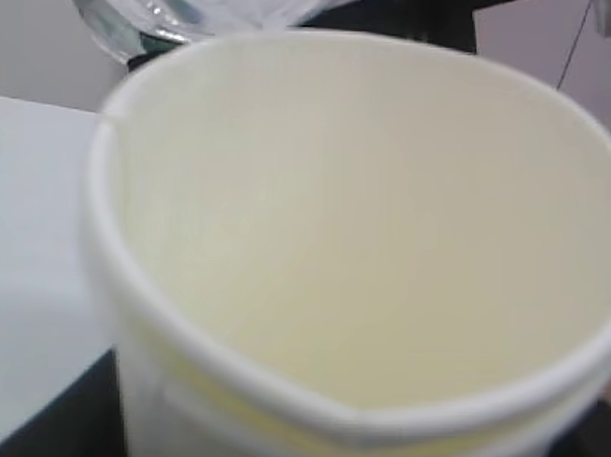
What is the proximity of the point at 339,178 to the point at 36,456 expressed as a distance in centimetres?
5.5

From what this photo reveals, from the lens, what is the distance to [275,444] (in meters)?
0.064

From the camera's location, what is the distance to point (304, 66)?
10.1cm

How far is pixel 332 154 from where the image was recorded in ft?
0.357

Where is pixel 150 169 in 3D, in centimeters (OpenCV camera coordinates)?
(-2.0, -0.7, 9.2)

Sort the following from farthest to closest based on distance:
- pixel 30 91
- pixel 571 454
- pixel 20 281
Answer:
1. pixel 30 91
2. pixel 20 281
3. pixel 571 454

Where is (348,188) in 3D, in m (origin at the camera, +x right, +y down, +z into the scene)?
(0.007, -0.006, 0.112)

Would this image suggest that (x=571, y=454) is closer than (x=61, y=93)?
Yes

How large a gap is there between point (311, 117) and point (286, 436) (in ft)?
0.176

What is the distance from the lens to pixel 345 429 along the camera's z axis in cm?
6.2

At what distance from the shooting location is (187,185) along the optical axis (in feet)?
0.330

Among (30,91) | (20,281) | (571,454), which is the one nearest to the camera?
(571,454)

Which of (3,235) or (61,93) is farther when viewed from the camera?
(61,93)

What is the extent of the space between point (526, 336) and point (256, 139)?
0.047m

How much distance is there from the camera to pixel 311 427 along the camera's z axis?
2.45 inches

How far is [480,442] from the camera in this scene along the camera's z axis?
0.068 meters

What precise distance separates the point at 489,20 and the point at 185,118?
2.089 metres

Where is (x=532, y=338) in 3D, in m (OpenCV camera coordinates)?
(0.031, 0.015, 0.101)

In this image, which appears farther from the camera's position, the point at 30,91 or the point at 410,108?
the point at 30,91

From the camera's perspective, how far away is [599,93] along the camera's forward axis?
7.039 feet

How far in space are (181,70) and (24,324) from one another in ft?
0.823

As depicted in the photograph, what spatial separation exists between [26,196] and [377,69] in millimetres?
332

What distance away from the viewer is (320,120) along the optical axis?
0.106 m
